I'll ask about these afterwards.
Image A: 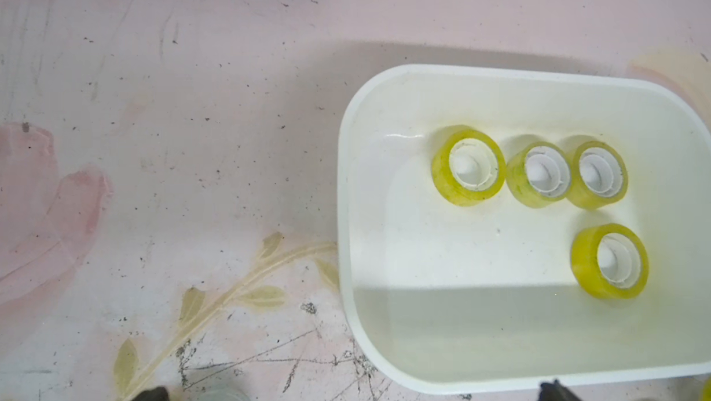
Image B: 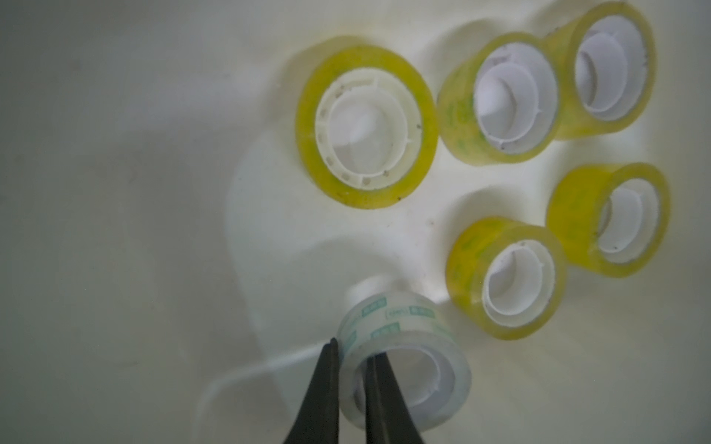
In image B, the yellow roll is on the right.
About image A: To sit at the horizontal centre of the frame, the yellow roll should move left.
